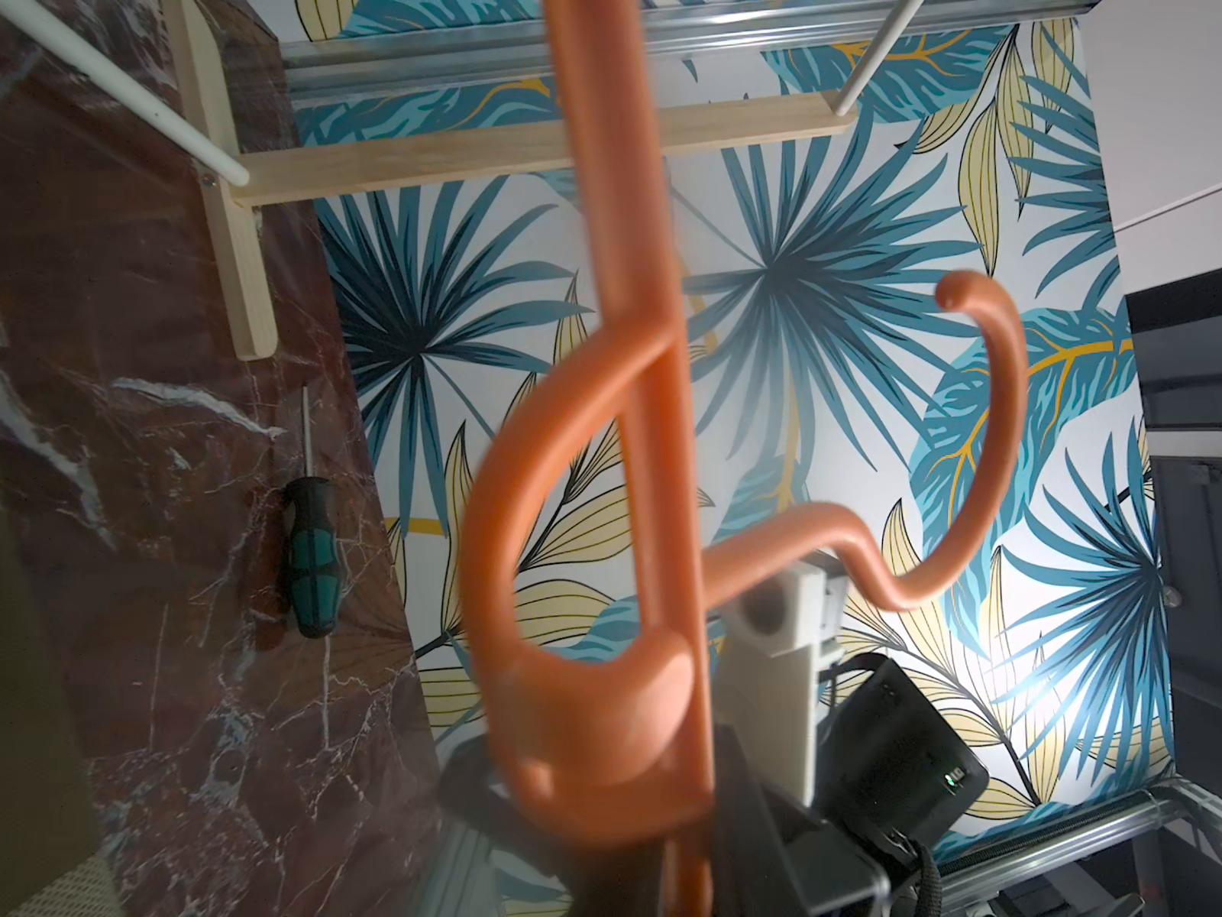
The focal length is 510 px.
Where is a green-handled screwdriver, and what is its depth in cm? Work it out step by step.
Location: (310, 565)
Opposite edges: (302, 401), (316, 637)
Span in the image = sqrt((316 - 302)^2 + (637 - 401)^2) = 236 px
Actual span: about 17.1 cm
Depth = focal length * actual span / span in the image = 510 * 17.1 / 236 = 37.0 cm
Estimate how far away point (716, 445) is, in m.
0.611
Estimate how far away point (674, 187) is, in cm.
59.7
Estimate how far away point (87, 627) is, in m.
0.210
